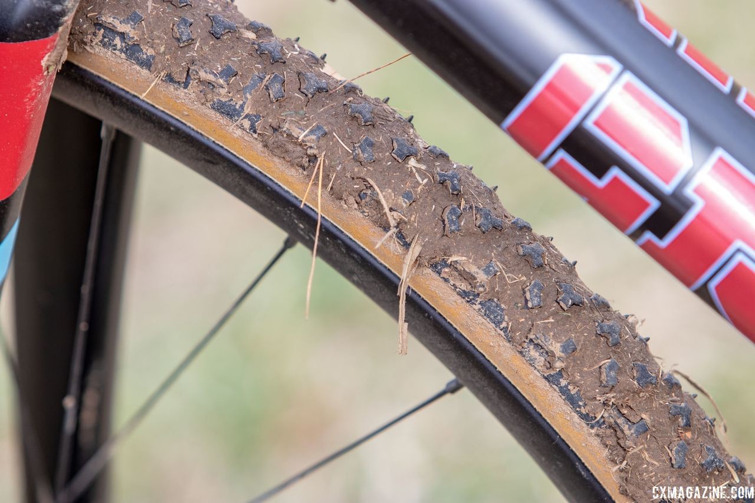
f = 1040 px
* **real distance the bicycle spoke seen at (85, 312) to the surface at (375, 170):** 5.7 inches
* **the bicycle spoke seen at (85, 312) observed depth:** 12.6 inches
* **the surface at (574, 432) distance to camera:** 8.5 inches
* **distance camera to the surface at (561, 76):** 7.5 inches
